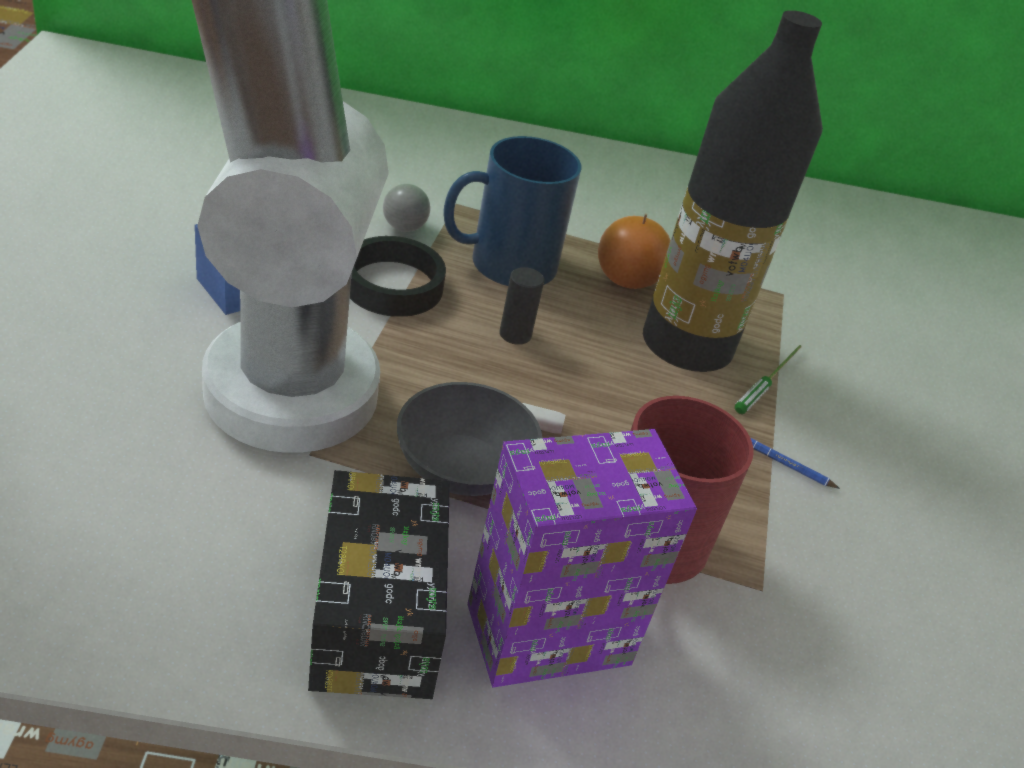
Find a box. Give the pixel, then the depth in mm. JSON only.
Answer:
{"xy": [575, 553], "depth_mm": 588}

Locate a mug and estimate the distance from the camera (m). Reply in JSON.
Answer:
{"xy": [519, 207], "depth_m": 0.940}

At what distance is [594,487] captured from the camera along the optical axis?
590 mm

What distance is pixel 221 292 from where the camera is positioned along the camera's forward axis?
2.907 ft

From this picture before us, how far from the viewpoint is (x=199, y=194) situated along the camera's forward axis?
102.7 cm

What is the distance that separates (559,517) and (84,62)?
0.919 metres

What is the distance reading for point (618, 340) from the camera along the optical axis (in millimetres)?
960

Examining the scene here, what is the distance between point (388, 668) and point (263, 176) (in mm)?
309

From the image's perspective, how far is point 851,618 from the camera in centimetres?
75.6

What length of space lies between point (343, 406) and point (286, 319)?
0.280 feet

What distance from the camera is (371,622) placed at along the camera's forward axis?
60.2 cm

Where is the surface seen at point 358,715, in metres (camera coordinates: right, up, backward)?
(-0.093, -0.202, -0.633)

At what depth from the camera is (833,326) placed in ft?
3.402

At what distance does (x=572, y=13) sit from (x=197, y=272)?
53.8 centimetres

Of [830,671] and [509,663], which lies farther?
[830,671]

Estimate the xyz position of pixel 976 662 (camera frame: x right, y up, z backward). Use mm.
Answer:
(332, -199, -744)

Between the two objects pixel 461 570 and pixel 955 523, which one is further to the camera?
pixel 955 523

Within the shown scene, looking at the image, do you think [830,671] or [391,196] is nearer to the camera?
[830,671]

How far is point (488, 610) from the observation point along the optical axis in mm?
659
